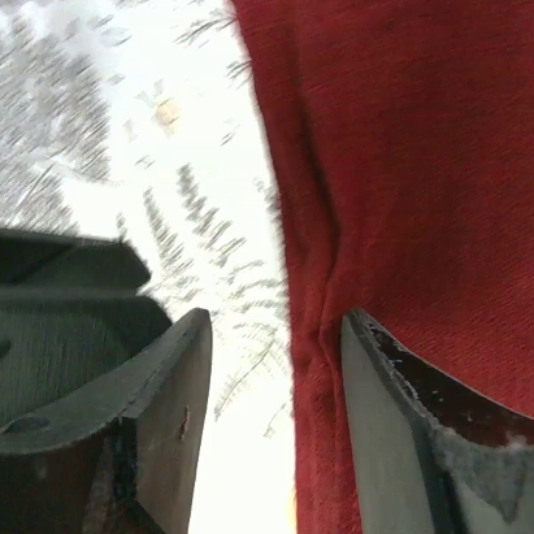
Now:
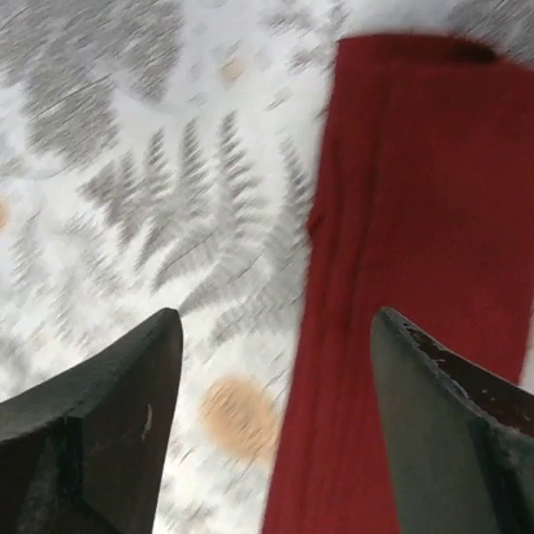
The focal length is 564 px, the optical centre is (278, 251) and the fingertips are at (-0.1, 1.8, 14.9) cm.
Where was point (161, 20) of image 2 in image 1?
[75, 81]
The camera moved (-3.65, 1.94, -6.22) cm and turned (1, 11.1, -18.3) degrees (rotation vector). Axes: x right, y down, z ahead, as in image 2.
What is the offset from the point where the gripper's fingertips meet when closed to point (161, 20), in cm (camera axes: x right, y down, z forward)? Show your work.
Match in image 1: (75, 81)
Lens distortion: small
Corrected for the turn = (75, 81) rotated by (-1, -11.1, 18.3) degrees = (15, 0)
Disparity in x = 15 - 161 = -146 px
Pixels from centre = 15 - 278 = -263 px
Depth = (focal length × move right - pixels from centre × move ahead) / disparity = (564 × (-3.65) - (-263) × (-6.22)) / (-146) = (-2058.6 - 1635.86) / (-146) = -3694.46 / (-146) = 25.3 cm
Right of the camera = (x - centre x) × depth / focal length = (161 - 278) × 25.3 / 564 = -5.2 cm
Down from the camera = (y - centre y) × depth / focal length = (20 - 251) × 25.3 / 564 = -10.4 cm
Offset = (right, down, depth) - fingertips = (-5.2, -10.4, 25.3) - (-0.1, 1.8, 14.9) = (-5.1, -12.2, 10.4) cm
Between the fingers? no
